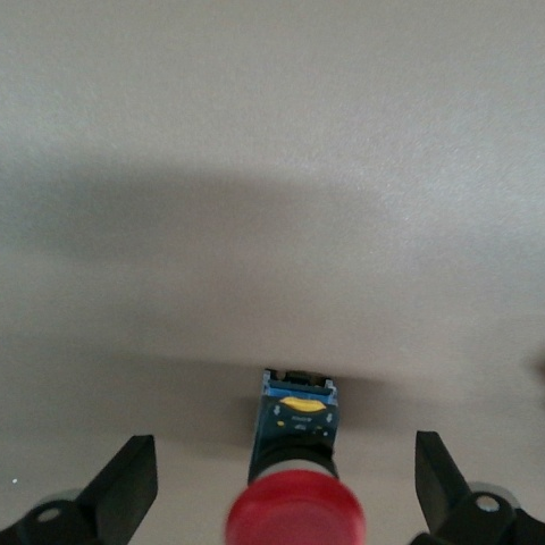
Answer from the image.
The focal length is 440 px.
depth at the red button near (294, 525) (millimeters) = 115
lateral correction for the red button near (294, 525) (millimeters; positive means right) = +5
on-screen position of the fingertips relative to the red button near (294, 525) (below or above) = above
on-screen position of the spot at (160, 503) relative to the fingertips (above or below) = below
